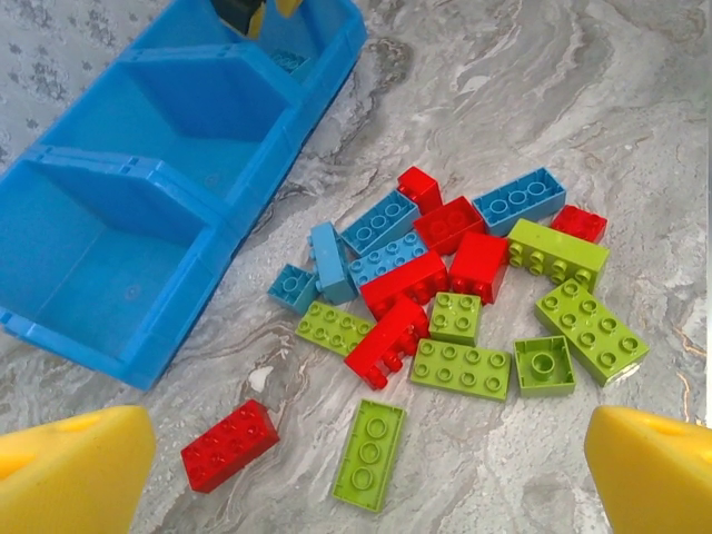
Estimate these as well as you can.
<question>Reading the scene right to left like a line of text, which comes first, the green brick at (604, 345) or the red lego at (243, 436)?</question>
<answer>The green brick.</answer>
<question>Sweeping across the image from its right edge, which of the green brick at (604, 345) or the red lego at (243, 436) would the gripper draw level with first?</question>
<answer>The green brick.</answer>
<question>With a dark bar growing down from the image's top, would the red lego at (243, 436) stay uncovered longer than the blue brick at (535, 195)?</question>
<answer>Yes.</answer>
